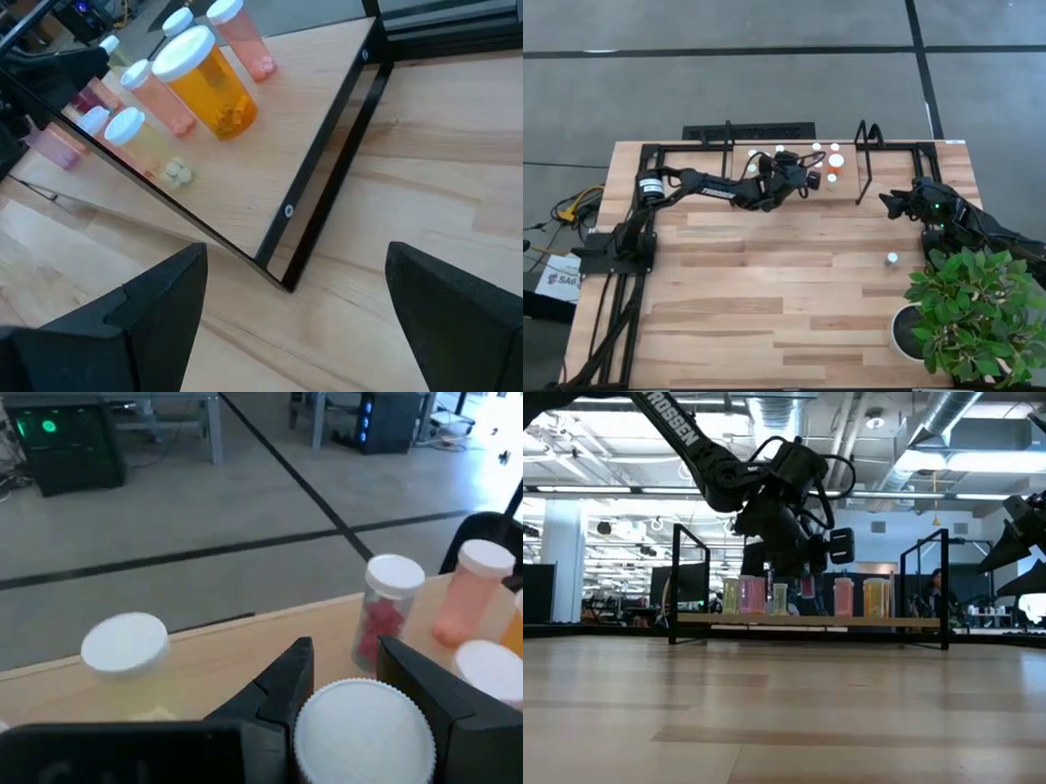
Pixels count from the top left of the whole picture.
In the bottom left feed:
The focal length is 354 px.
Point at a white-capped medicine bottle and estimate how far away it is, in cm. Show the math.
Position in the image: (364, 730)
Edge pixels: (295, 731), (432, 731)
Apparent span = 432 − 295 = 137 px
Actual span ≈ 2.5 cm
Depth = focal length × actual span / apparent span = 354 × 2.5 / 137 = 6.5 cm
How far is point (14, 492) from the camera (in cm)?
209.3
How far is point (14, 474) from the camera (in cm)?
219.1
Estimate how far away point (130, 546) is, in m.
1.761
